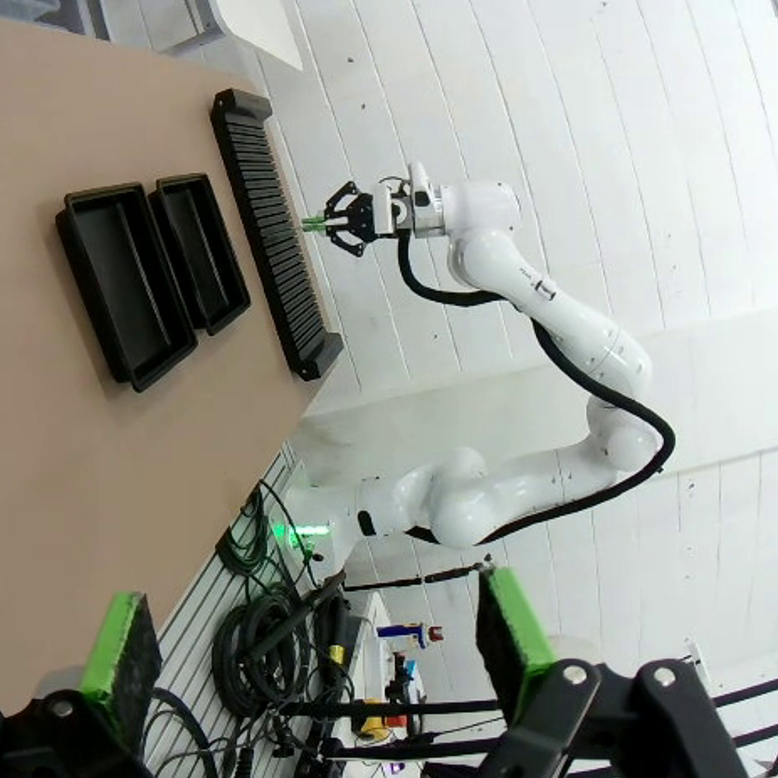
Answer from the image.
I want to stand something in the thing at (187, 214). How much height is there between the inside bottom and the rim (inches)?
roughly 1.0 in
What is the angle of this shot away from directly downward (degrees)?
roughly 78 deg
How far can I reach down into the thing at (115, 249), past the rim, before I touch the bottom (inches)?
roughly 1.0 in
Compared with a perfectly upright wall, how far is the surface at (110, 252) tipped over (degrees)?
roughly 90 deg
